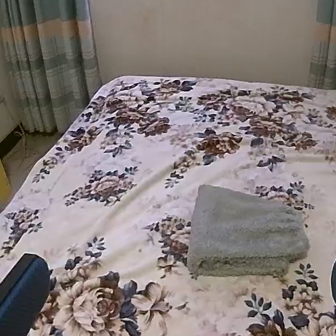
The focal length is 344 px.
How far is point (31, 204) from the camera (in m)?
1.06
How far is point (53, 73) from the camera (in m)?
2.00
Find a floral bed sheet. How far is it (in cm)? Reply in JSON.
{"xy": [130, 168], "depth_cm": 117.5}
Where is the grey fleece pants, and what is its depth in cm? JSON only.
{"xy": [245, 232], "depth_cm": 84.1}
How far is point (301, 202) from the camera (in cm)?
102.8
